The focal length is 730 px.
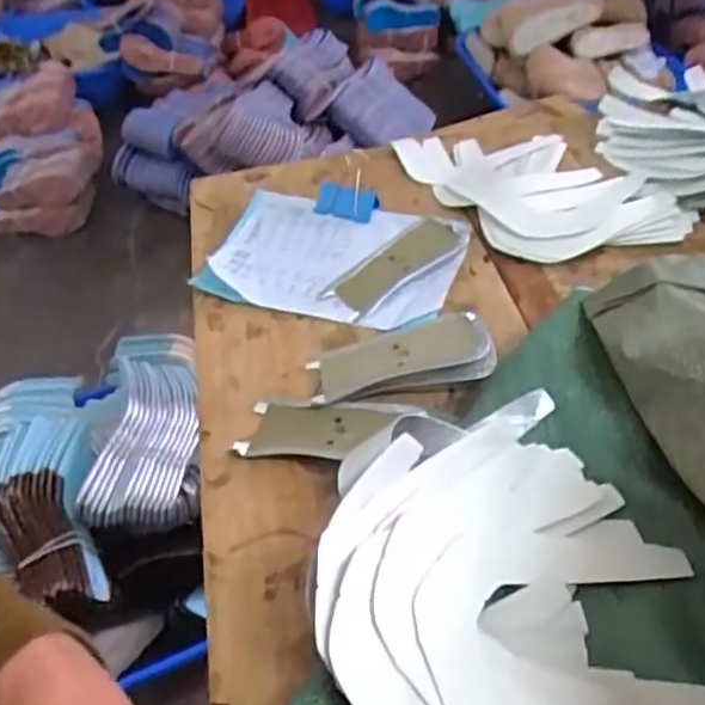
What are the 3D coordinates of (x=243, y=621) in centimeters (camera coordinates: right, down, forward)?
(-5.6, 13.9, 37.9)

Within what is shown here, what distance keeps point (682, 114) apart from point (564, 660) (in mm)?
562

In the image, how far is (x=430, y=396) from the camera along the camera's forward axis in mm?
476

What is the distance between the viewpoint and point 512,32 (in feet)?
6.55

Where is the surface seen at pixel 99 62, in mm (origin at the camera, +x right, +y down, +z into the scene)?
(-779, -896, 2304)

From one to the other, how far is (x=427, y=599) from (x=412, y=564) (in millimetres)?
17

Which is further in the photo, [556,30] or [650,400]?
[556,30]

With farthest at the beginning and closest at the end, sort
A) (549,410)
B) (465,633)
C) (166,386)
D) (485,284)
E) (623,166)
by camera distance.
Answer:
(166,386), (623,166), (485,284), (549,410), (465,633)

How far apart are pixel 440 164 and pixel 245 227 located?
0.19 m

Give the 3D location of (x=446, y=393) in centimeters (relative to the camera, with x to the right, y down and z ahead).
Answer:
(6.1, 2.7, 47.5)

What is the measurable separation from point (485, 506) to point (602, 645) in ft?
0.28

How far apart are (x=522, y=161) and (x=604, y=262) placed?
0.14m

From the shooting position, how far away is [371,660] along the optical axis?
314mm

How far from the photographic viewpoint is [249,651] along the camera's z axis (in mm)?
367

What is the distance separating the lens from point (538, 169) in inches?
25.02

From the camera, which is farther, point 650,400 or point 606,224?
point 606,224

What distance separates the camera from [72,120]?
201.7 cm

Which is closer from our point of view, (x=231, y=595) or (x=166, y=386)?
(x=231, y=595)

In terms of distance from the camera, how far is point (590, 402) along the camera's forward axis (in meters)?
0.43

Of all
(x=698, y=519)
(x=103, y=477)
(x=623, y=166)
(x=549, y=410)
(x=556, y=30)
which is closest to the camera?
(x=698, y=519)

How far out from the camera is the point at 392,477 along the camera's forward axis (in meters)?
0.39

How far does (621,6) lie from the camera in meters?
1.92

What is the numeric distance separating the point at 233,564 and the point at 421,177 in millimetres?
411
